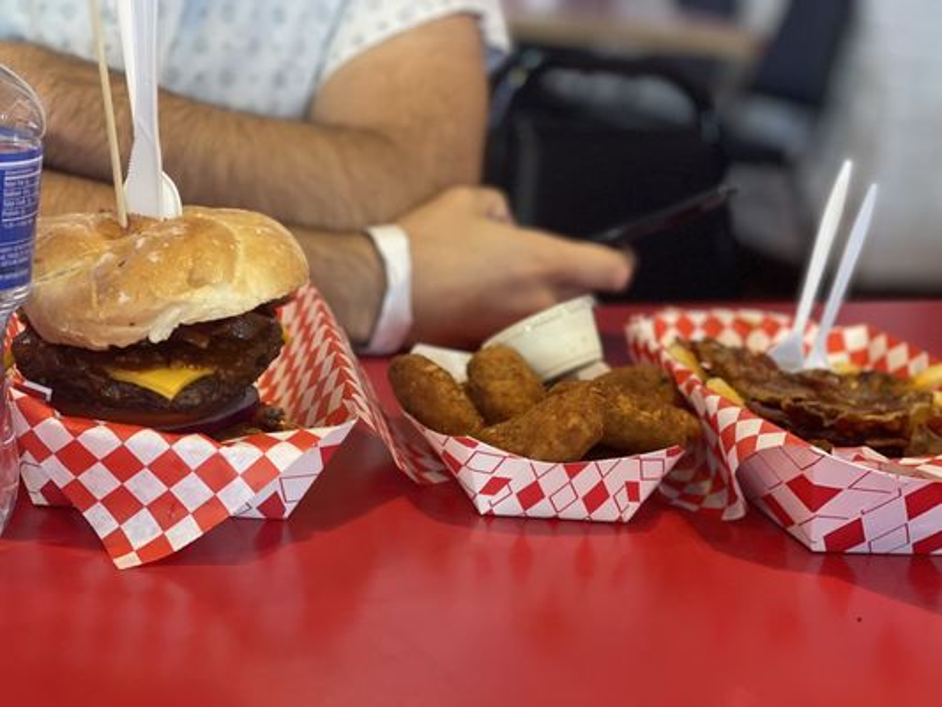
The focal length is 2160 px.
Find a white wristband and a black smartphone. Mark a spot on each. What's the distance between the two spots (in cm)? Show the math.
White wristband: pixel (395, 290), depth ~ 134.3 cm
Black smartphone: pixel (665, 218), depth ~ 137.3 cm
Gap across the image ~ 17.7 cm
Depth gap = 137.3 - 134.3 = 3.0 cm
Distance = sqrt(gap across the image**2 + depth gap**2) = sqrt(17.7**2 + 3.0**2) = 18.0 cm
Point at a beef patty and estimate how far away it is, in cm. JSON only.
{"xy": [182, 349], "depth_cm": 104.3}
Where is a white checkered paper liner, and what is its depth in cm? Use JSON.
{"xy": [198, 467], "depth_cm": 100.9}
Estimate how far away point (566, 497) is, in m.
1.066
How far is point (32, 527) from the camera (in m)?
1.029
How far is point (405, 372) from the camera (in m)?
1.124
